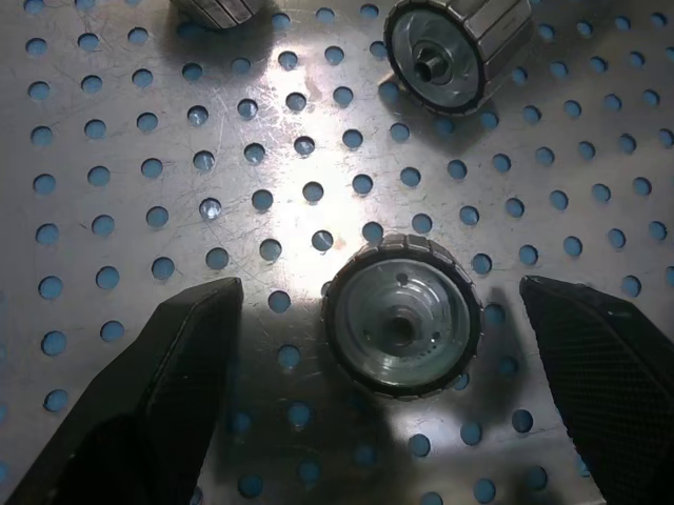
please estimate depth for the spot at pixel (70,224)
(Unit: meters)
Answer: It's 0.110 meters away.
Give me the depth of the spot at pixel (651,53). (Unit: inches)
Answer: Approximately 5.5 inches.
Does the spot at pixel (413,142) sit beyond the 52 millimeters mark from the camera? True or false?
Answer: true
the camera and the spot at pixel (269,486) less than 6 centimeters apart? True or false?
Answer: false
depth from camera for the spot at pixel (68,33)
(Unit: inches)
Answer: About 4.8 inches.
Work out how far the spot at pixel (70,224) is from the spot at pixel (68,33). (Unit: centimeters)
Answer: The distance is about 6.1 centimeters.
